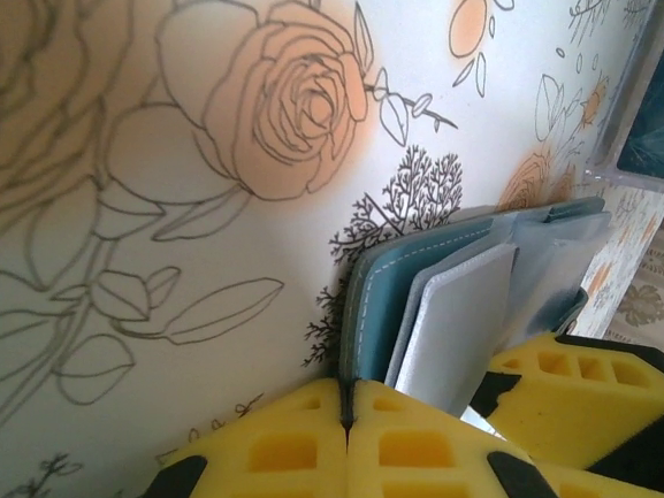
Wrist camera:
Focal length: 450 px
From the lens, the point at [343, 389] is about 3.4 in away.
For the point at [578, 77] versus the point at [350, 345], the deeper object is the point at [578, 77].
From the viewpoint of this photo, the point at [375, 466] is 2.4 in away.
